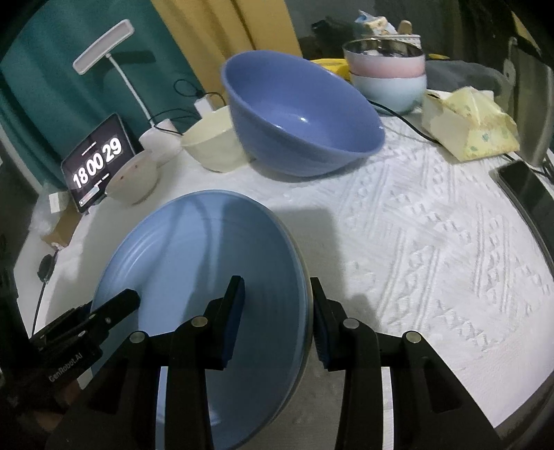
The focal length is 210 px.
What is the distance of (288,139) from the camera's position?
0.130 metres

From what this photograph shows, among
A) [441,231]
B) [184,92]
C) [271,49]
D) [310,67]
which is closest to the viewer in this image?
[441,231]

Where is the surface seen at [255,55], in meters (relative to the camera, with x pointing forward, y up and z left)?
(0.169, 0.176, 0.020)

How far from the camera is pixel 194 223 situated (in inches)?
6.68

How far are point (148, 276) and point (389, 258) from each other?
20.1 centimetres

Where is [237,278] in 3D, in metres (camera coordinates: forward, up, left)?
(0.116, -0.030, 0.021)

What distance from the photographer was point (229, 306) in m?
0.090

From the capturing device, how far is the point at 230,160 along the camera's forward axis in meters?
0.257

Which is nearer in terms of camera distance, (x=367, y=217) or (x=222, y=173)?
(x=367, y=217)

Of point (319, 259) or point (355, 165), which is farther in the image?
point (355, 165)

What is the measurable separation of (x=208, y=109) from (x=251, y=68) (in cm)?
22.1

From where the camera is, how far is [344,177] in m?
0.203

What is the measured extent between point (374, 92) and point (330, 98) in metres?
0.068

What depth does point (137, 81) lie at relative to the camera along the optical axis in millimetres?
341

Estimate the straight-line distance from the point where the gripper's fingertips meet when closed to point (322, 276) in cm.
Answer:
3.9

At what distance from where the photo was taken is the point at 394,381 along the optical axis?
0.053m

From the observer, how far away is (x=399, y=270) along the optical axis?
12.9 cm

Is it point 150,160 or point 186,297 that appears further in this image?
point 150,160

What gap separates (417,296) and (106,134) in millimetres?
654

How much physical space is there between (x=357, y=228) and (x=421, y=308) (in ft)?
0.269

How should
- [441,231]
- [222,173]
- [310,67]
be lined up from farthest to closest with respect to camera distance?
[222,173], [310,67], [441,231]

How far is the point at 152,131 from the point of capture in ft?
1.283

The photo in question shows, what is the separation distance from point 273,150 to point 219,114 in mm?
203

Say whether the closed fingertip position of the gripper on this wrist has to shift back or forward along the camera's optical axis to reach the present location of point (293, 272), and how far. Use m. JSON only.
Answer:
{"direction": "back", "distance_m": 0.025}

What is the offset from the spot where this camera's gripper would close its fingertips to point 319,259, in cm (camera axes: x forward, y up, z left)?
(3.0, 1.1, -3.3)

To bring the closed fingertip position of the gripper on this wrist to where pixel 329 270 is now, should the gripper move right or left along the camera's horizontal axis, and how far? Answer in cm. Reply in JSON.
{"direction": "right", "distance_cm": 3.9}

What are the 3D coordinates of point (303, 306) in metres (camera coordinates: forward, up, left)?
(0.088, -0.035, -0.013)
